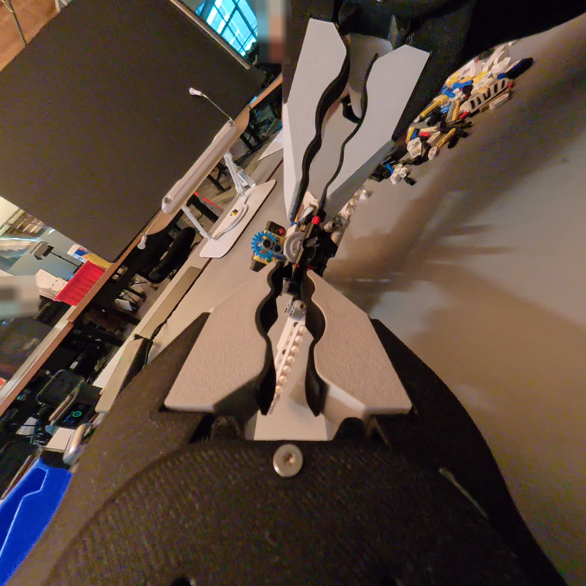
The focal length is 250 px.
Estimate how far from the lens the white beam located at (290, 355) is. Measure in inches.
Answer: Its depth is about 7.1 in.
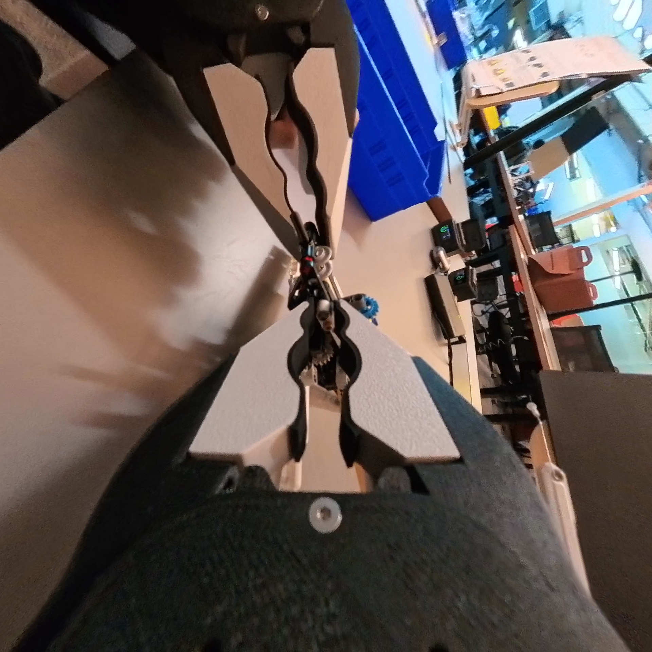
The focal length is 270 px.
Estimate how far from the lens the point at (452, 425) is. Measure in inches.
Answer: Its depth is about 2.8 in.
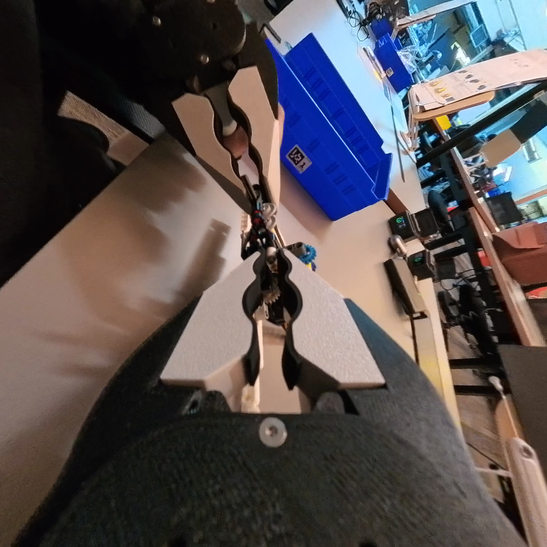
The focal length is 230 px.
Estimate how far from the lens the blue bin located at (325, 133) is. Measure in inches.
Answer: Its depth is about 13.6 in.
